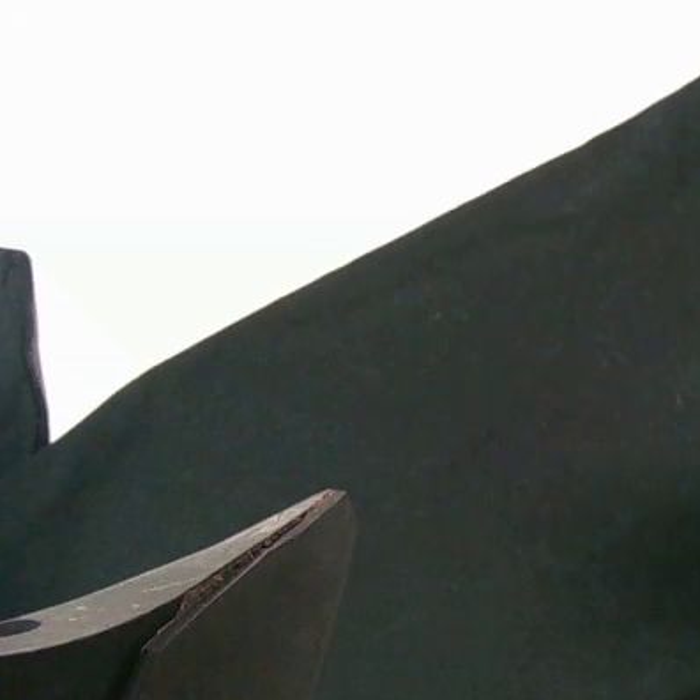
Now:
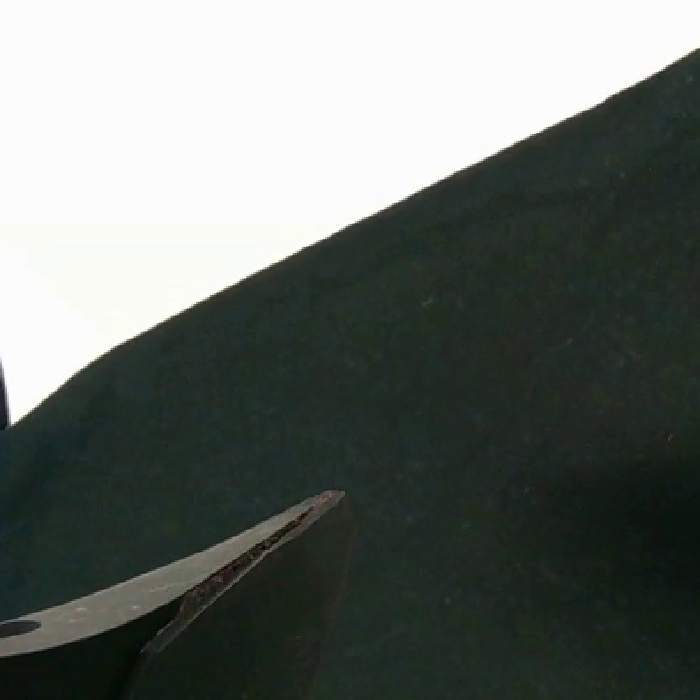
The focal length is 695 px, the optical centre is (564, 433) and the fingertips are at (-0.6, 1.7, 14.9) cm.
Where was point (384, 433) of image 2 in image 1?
[396, 435]
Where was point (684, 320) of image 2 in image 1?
[661, 325]
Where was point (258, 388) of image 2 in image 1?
[284, 398]
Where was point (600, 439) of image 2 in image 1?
[589, 431]
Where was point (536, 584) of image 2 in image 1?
[535, 568]
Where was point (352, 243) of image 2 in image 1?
[368, 268]
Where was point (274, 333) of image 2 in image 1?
[299, 348]
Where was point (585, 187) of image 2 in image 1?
[572, 212]
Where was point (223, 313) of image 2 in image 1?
[253, 332]
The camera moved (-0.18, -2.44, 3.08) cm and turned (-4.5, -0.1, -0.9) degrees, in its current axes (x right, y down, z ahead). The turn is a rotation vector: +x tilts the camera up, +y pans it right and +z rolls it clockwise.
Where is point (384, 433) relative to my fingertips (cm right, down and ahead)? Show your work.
Same point in image 1: (396, 435)
Lens distortion: small
With the camera's turn undone = (396, 435) rotated by (4.5, 0.1, 0.9) degrees = (397, 378)
Disparity in y = 378 − 433 = -55 px
Pixels from centre = 378 − 433 = -55 px
Depth = (focal length × move down − pixels from centre × move ahead) ÷ disparity = (695 × (-2.44) − (-55) × 3.08) ÷ (-55) = (-1695.8 − (-169.4)) ÷ (-55) = -1526.4 ÷ (-55) = 27.8 cm
Right of the camera = (x − centre x) × depth ÷ focal length = (384 − 564) × 27.8 ÷ 695 = -7.2 cm
Down from the camera = (y − centre y) × depth ÷ focal length = (433 − 433) × 27.8 ÷ 695 = 0.0 cm
From the fingertips = (right, down, depth) − fingertips = (-7.2, 0.0, 27.8) − (-0.6, 1.7, 14.9) = (-6.6, -1.7, 12.9) cm
If I closed now, would that point be between the fingertips? no
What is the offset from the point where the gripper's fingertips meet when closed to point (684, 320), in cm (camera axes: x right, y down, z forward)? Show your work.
Same point in image 1: (661, 325)
Lens distortion: small
With the camera's turn undone = (661, 325) rotated by (4.5, 0.1, 0.9) degrees = (666, 270)
Disparity in y = 270 − 320 = -50 px
Pixels from centre = 270 − 433 = -163 px
Depth = (focal length × move down − pixels from centre × move ahead) ÷ disparity = (695 × (-2.44) − (-163) × 3.08) ÷ (-50) = (-1695.8 − (-502.04)) ÷ (-50) = -1193.76 ÷ (-50) = 23.9 cm
Right of the camera = (x − centre x) × depth ÷ focal length = (684 − 564) × 23.9 ÷ 695 = 4.1 cm
Down from the camera = (y − centre y) × depth ÷ focal length = (320 − 433) × 23.9 ÷ 695 = -3.9 cm
From the fingertips = (right, down, depth) − fingertips = (4.1, -3.9, 23.9) − (-0.6, 1.7, 14.9) = (4.7, -5.6, 9.0) cm
If I closed now, would that point be between the fingertips? no
